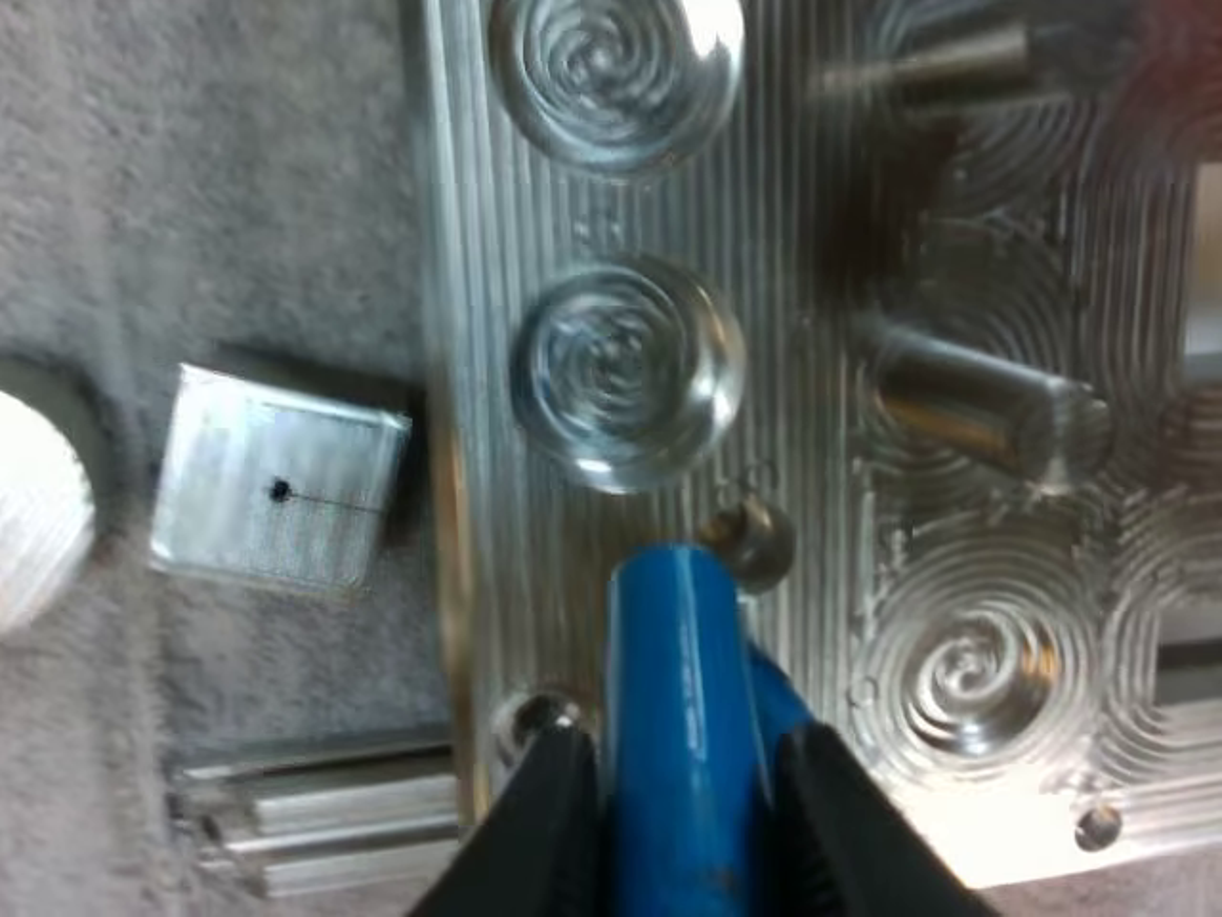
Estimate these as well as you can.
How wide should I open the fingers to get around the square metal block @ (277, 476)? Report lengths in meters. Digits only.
0.040
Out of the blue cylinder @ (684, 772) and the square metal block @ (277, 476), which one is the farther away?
square metal block
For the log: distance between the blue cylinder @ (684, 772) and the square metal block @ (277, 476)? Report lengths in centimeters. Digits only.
13.5
